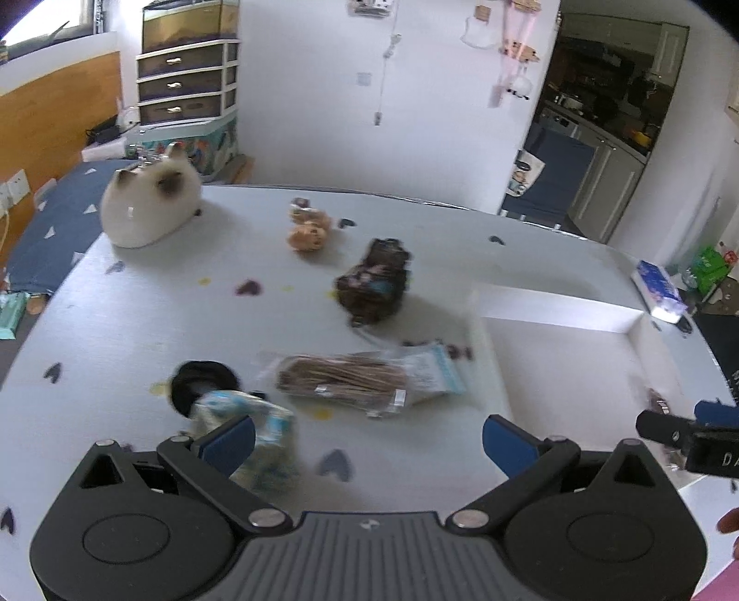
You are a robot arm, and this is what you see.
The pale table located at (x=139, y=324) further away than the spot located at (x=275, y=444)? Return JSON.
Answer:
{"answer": true}
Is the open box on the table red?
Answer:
No, it's white.
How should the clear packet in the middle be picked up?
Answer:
Grip it gently across its narrow width.
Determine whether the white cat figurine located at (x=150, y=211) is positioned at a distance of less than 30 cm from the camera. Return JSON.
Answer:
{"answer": false}
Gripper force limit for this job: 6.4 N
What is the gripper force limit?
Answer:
6.4 N
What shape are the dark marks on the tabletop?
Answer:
Heart-shaped.
